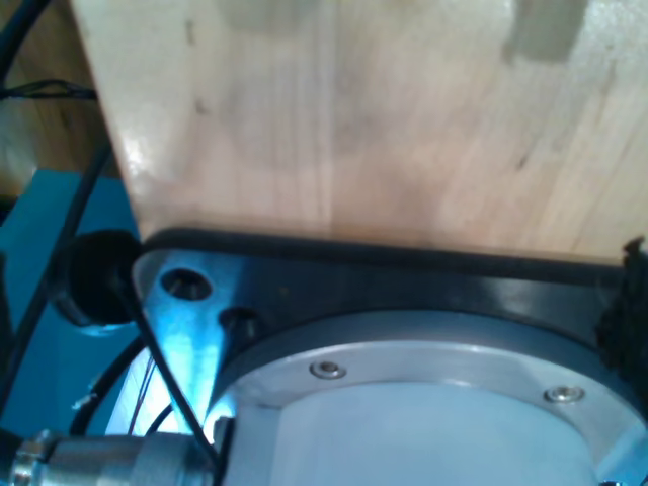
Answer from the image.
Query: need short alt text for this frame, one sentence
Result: Round metal fixture on a dark plate beside a pale wooden surface, with black cables at the left.
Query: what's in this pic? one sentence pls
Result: A close view of a round silver metal part with screws on a dark mounting plate, next to a light wooden surface, with black cables and a teal surface at the left.
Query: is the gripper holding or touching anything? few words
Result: No grasped object visible
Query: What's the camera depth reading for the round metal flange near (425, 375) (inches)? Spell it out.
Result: five inches
